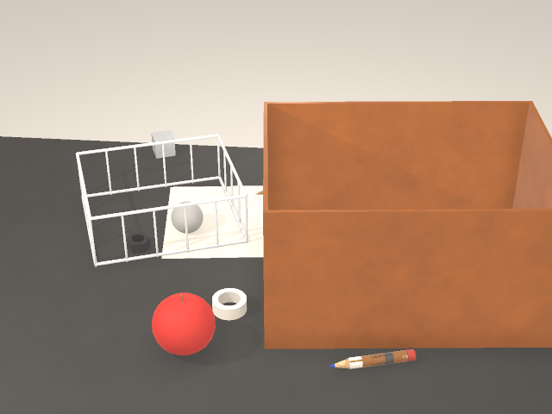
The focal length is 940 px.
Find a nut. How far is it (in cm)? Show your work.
Pixel: (138, 242)
Opposite edges: (127, 244), (149, 241)
Apparent size = sqrt((149 - 127)^2 + (244 - 241)^2) = 22 px
Actual size: about 3.4 cm
Depth = focal length * actual size / apparent size = 940 * 3.4 / 22 = 145.3 cm
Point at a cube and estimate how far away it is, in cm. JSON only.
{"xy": [167, 147], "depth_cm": 170.0}
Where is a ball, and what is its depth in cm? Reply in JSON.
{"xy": [191, 218], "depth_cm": 147.2}
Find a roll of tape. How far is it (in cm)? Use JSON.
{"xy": [230, 310], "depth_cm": 131.4}
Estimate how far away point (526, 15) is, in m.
3.952
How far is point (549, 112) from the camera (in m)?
3.213
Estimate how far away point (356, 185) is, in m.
1.479
